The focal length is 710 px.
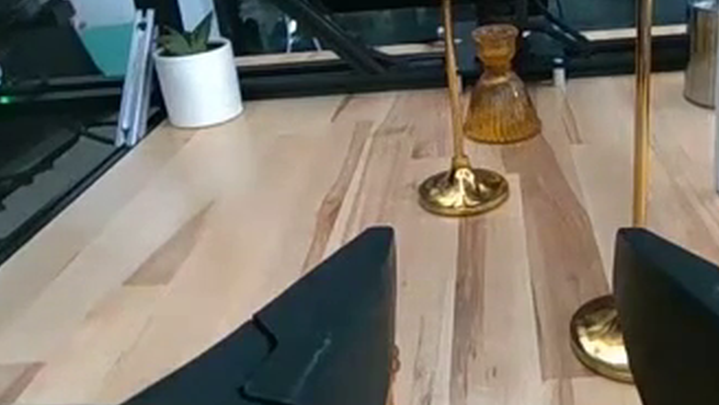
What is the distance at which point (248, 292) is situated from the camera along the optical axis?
18.07 inches

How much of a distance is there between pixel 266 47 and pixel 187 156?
0.25 m

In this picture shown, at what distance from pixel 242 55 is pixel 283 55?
0.160 feet

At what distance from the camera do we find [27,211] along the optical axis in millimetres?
622

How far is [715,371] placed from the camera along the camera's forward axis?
0.239ft

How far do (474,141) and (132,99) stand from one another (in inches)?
13.88

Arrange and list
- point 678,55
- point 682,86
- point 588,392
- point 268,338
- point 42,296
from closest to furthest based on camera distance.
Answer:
point 268,338
point 588,392
point 42,296
point 682,86
point 678,55

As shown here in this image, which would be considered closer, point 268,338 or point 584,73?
point 268,338

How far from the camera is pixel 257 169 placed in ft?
2.06

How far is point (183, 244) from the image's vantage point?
0.53m

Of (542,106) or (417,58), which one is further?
(417,58)

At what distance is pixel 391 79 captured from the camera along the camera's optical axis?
0.77 metres

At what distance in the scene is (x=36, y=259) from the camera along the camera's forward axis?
537 millimetres

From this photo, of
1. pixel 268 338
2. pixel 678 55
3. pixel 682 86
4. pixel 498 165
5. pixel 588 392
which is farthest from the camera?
pixel 678 55

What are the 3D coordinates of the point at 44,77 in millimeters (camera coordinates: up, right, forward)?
(152, -372, 897)

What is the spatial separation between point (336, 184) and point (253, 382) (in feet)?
1.69

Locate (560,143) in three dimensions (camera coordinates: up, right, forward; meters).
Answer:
(0.050, 0.170, 0.588)

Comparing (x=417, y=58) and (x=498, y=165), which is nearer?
(x=498, y=165)

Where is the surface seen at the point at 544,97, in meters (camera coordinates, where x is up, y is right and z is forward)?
(0.104, 0.185, 0.690)

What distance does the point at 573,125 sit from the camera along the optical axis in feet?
2.03

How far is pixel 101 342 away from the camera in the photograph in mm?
436

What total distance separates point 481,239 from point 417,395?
0.483ft

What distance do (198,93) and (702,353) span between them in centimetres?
69.9
